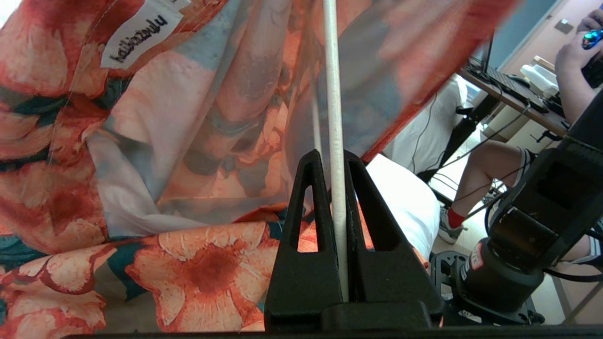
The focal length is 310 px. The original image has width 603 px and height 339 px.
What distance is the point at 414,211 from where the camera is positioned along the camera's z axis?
22.01 inches

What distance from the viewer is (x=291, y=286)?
0.242 feet

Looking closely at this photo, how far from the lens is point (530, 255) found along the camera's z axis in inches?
13.85

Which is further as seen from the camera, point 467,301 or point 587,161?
point 467,301

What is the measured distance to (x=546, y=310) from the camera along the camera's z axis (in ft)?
4.588

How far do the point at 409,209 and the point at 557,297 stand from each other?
1.424m

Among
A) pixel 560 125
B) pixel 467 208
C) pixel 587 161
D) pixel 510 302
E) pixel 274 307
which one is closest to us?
pixel 274 307

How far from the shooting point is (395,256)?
0.077 meters

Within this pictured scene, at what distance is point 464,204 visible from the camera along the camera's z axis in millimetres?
1384

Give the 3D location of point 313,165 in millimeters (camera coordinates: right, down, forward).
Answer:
(5, -3, 115)

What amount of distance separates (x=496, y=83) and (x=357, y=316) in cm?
111.4

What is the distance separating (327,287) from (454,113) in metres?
1.329

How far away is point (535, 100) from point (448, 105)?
295 mm

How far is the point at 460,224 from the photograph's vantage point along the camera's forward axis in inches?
57.29

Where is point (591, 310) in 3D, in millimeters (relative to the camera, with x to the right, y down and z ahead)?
(1203, 571, 1240)

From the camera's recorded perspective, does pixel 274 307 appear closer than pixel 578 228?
Yes

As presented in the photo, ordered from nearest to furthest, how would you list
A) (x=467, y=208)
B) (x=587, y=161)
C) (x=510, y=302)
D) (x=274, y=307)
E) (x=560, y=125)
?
(x=274, y=307) → (x=587, y=161) → (x=510, y=302) → (x=560, y=125) → (x=467, y=208)

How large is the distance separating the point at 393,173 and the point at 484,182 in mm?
912

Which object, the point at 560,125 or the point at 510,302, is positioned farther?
the point at 560,125

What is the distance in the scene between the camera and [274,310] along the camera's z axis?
0.224ft

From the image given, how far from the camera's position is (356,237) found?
0.086 m

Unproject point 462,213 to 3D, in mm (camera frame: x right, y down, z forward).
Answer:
(764, 194, 1415)

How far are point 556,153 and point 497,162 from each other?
3.466 ft
